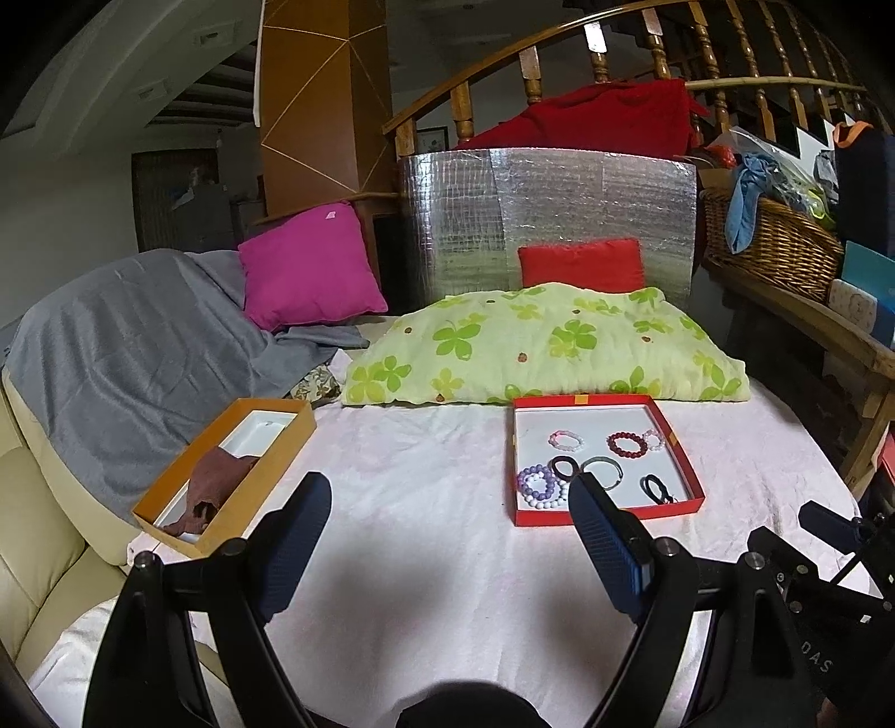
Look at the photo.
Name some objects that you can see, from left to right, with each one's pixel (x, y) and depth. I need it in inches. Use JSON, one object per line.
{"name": "brown cloth", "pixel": [218, 473], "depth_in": 17.4}
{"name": "orange cardboard box", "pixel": [239, 510], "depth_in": 16.2}
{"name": "magenta pillow", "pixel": [314, 267], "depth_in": 32.7}
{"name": "green floral pillow", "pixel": [495, 346], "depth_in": 25.7}
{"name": "red pillow", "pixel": [611, 266], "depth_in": 38.3}
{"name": "red shallow box", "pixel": [631, 431], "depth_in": 20.7}

